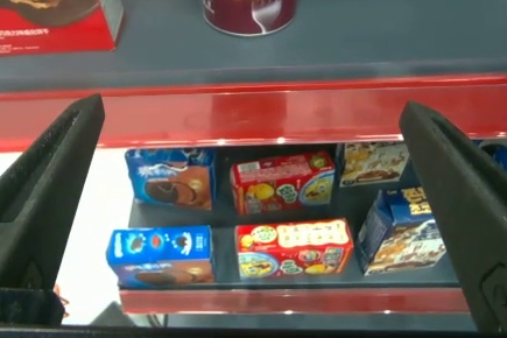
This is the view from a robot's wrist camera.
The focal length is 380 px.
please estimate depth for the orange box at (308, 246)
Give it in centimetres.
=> 48.4 centimetres.
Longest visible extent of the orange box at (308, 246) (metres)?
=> Best guess, 0.145 metres.
